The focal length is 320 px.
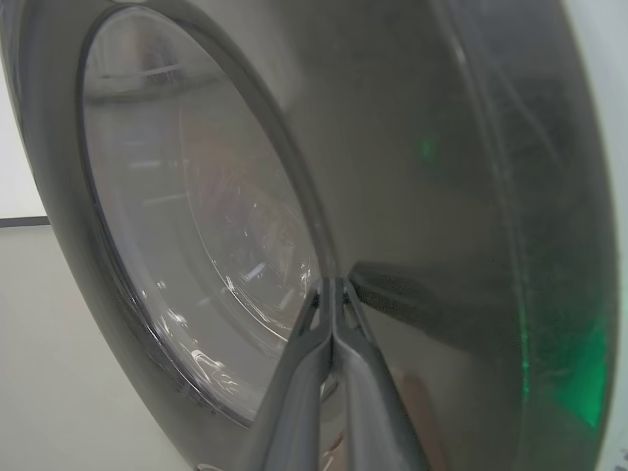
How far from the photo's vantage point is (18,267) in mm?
1077

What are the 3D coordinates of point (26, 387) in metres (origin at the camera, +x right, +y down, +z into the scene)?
(-0.625, 0.331, 0.673)

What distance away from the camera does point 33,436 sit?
22.73 inches

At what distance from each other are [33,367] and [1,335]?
0.193m

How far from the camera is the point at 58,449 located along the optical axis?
1.825 feet

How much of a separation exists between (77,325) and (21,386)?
0.200 metres

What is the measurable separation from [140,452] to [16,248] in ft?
3.496

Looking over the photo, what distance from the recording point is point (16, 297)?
951 millimetres

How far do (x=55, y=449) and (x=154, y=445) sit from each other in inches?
6.98

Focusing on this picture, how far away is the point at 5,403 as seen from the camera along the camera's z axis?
633 millimetres

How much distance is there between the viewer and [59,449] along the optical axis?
55.6 centimetres

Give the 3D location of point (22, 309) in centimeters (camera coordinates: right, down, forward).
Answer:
(-84.6, 21.4, 90.6)

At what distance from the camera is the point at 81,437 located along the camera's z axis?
58.0cm

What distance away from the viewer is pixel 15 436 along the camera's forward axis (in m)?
0.574

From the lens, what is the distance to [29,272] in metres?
1.060

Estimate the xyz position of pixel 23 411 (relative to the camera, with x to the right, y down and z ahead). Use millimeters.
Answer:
(-586, 354, 621)
